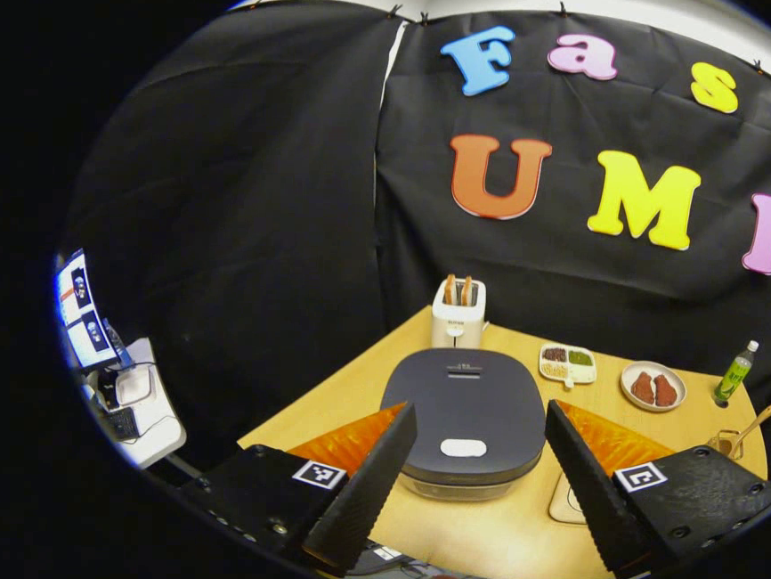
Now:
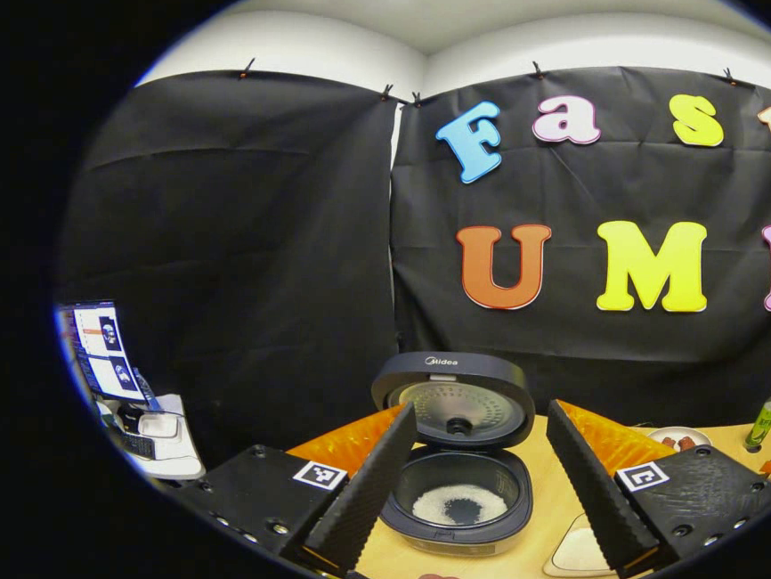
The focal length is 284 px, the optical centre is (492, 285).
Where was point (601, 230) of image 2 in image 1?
[601, 157]
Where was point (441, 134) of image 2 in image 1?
[446, 49]
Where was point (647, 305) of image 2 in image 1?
[635, 233]
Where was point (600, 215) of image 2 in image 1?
[603, 143]
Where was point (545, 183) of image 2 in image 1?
[552, 106]
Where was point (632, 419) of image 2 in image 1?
[606, 345]
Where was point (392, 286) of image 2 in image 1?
[374, 189]
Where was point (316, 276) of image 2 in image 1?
[296, 183]
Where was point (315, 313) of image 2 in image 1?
[293, 223]
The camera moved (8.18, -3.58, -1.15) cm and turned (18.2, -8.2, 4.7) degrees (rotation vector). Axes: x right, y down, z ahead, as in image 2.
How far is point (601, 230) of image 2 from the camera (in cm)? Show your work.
In image 1: (601, 157)
Lens distortion: too large to triangulate
Depth by eye ≈ 78.4 cm
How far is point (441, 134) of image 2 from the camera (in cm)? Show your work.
In image 1: (446, 49)
Lens distortion: too large to triangulate
Depth by eye ≈ 94.6 cm
